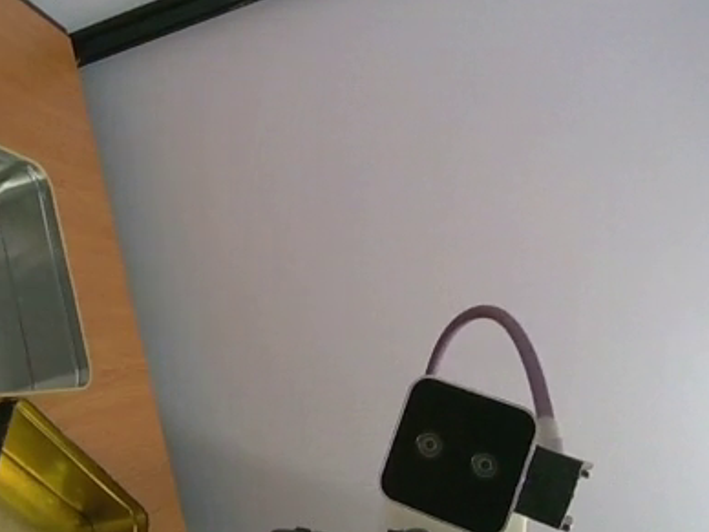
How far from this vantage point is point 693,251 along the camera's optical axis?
74.4cm

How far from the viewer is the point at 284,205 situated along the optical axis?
822mm

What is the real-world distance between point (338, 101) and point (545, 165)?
0.241 m

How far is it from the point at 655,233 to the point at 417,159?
262mm

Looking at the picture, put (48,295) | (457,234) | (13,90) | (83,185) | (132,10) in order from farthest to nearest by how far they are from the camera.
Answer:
(132,10), (457,234), (83,185), (13,90), (48,295)

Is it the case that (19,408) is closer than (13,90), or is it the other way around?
(19,408)

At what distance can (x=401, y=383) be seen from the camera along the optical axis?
0.777 meters

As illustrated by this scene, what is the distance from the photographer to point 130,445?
0.665m

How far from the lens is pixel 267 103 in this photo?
840 millimetres

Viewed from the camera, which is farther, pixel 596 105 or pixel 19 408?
pixel 596 105

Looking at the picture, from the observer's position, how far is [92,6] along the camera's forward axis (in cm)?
82.9

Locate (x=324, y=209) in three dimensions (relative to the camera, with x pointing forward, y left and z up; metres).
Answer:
(0.815, 0.034, 0.063)

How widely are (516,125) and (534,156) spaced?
0.130ft

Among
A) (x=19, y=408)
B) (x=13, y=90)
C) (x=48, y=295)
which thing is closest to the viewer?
(x=19, y=408)

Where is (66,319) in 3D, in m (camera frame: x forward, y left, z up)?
(0.541, 0.221, -0.041)

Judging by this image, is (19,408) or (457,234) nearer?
(19,408)

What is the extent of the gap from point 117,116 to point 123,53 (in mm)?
77

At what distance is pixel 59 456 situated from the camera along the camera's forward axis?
19.57 inches

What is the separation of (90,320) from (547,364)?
1.522 feet

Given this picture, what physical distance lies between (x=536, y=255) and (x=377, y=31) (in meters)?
0.309

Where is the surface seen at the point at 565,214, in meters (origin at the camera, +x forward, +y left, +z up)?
(0.770, -0.224, 0.054)

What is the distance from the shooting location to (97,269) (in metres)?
0.712

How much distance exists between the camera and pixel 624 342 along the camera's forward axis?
74.5 centimetres
